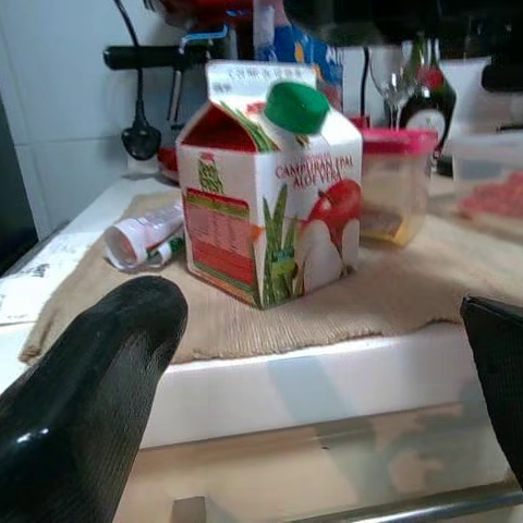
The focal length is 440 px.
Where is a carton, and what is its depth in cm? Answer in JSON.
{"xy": [268, 195], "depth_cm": 18.9}
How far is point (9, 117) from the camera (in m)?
0.62
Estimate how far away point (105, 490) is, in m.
0.07
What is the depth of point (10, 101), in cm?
61.1
